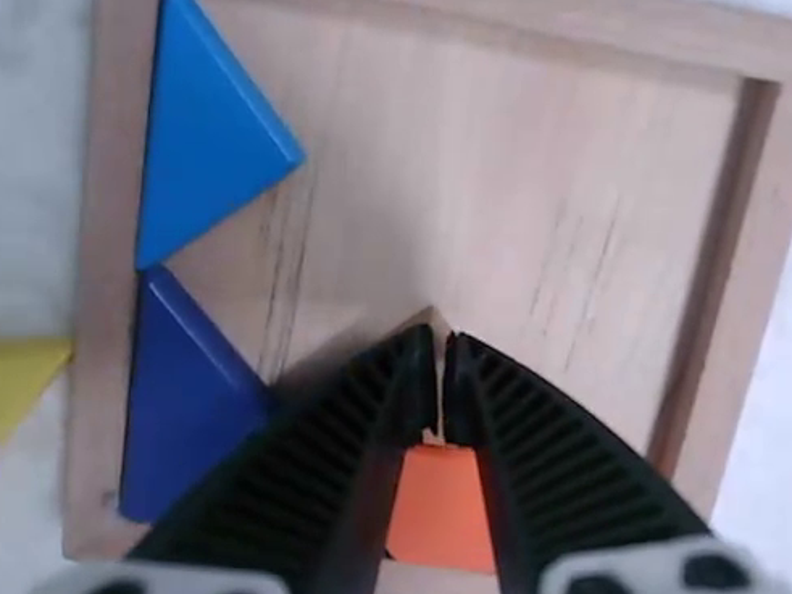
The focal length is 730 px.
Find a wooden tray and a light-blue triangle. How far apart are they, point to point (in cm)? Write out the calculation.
Wooden tray: pixel (560, 160), depth ~ 13.3 cm
Light-blue triangle: pixel (220, 146), depth ~ 12.1 cm
Gap across the image ~ 5.8 cm
Depth gap = 13.3 - 12.1 = 1.2 cm
Distance = sqrt(gap across the image**2 + depth gap**2) = sqrt(5.8**2 + 1.2**2) = 5.9 cm
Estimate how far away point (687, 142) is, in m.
0.13
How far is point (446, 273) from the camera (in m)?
0.14
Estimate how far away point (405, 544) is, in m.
0.14
